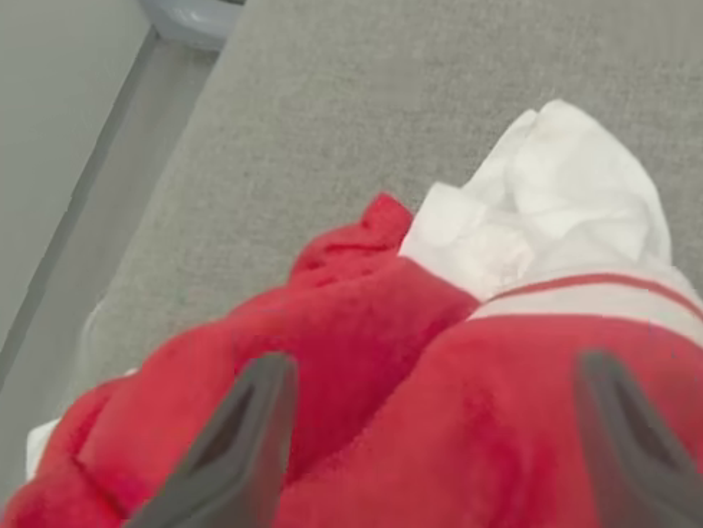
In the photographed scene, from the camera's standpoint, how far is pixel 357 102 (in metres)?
0.267

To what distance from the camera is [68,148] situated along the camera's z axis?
0.662m

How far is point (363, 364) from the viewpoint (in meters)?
0.132

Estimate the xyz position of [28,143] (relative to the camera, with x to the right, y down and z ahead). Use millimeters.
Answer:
(-263, -98, 625)

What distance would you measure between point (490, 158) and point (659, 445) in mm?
159

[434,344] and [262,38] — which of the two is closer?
[434,344]

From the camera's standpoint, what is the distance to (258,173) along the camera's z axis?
0.270m

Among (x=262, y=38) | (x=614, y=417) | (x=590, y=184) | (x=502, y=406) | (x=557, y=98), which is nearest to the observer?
(x=614, y=417)

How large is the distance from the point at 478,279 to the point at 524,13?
138 mm

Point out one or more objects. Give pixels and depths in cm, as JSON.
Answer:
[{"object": "garment", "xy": [407, 521], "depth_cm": 11.0}, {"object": "sleeve", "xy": [549, 187], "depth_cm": 20.1}]

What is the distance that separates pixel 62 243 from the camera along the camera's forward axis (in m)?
0.676

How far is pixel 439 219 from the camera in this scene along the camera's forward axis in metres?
0.181

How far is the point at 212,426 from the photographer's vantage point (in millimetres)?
88

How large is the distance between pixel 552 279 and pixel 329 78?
165 mm

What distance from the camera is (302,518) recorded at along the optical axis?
0.368ft

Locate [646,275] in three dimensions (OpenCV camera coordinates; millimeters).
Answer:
(61, 2, 140)

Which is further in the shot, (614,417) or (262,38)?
(262,38)

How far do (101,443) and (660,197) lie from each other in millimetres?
164
